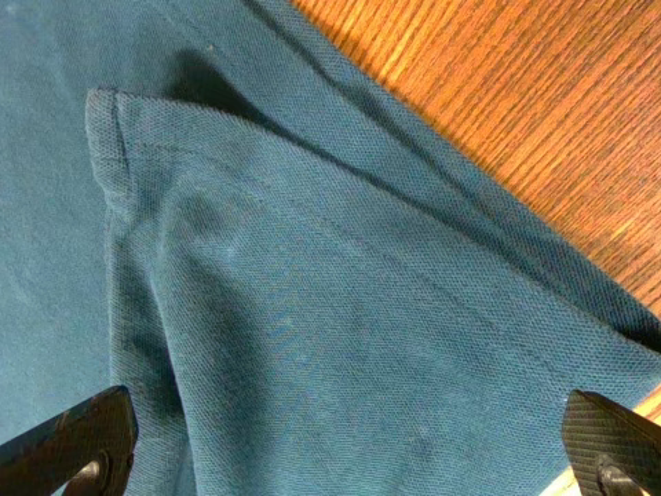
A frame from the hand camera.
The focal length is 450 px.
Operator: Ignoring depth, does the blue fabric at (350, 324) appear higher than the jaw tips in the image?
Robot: Yes.
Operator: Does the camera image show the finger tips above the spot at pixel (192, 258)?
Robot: No.
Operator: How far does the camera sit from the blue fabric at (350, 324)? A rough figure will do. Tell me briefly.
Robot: 6 in or so.
